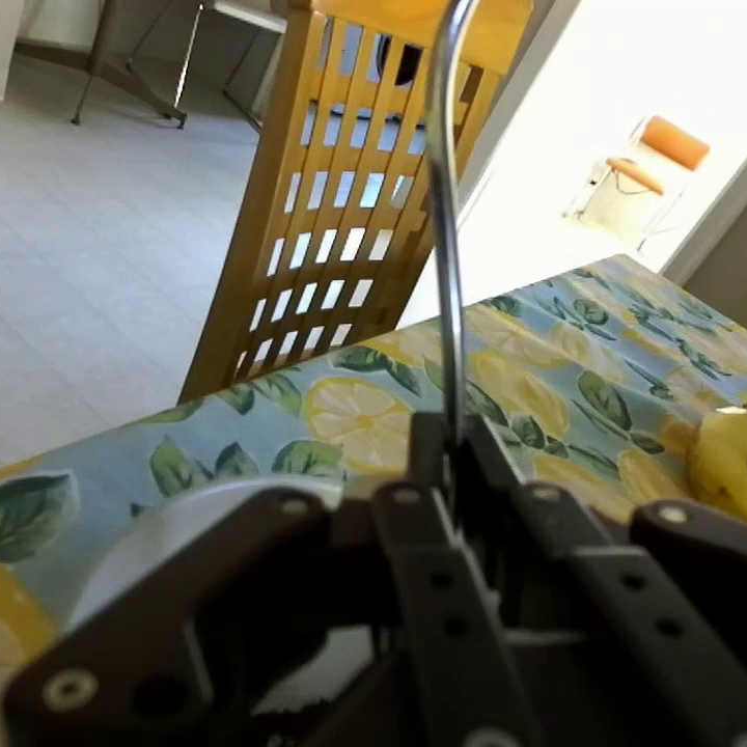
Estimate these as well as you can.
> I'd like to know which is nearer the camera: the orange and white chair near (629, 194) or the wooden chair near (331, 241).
the wooden chair
